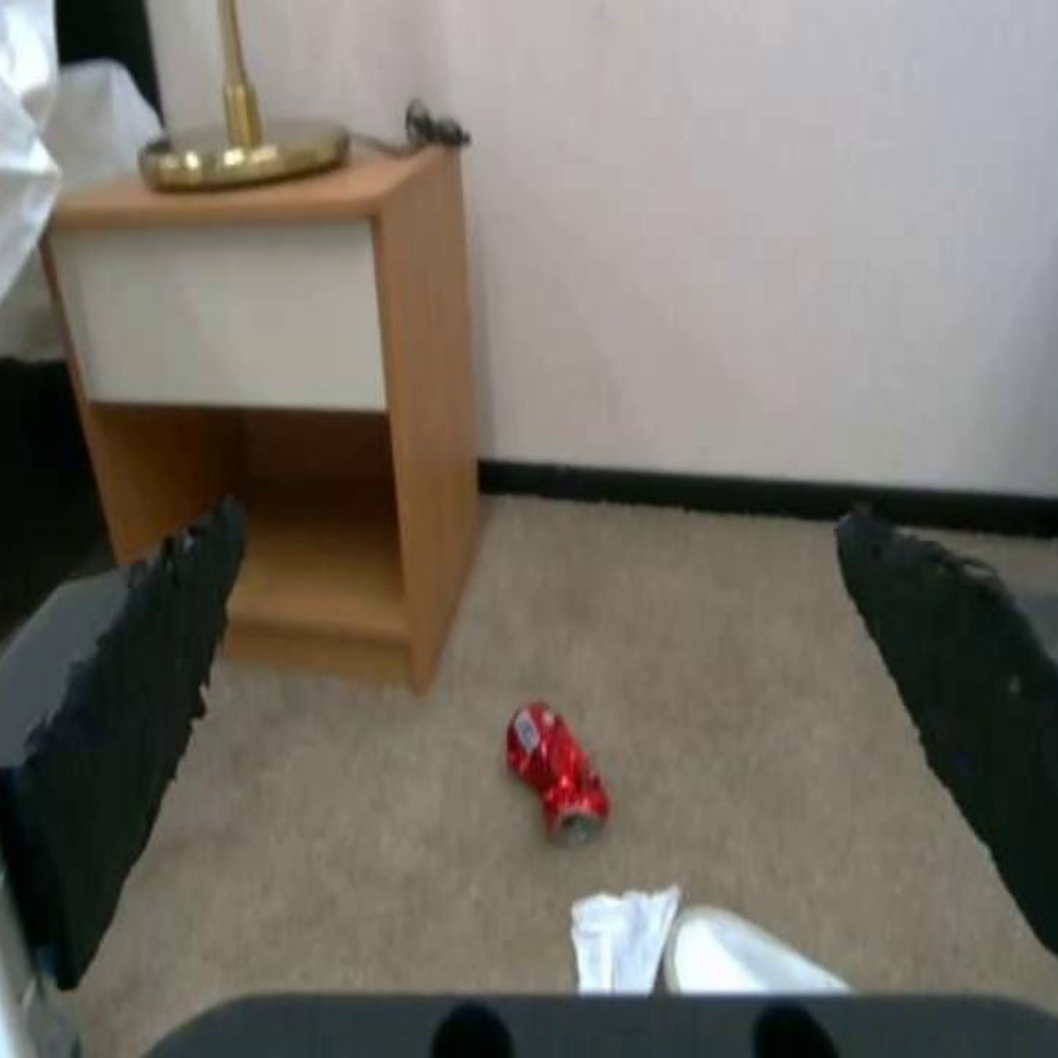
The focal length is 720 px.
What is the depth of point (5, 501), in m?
0.856
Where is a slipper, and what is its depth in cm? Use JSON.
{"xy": [745, 957], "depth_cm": 57.2}
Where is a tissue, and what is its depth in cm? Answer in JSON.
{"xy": [620, 933], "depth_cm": 62.1}
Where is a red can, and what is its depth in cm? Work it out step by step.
Position in the image: (556, 772)
Endpoints: (526, 785), (584, 751)
Size in pixels = sqrt((584 - 526)**2 + (785 - 751)**2) = 67 px
Real size ~ 6.5 cm
Depth = focal length * real size / size in pixels = 720 * 6.5 / 67 = 69.9 cm
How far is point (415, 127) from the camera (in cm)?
94.4
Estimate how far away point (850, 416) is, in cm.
100.6
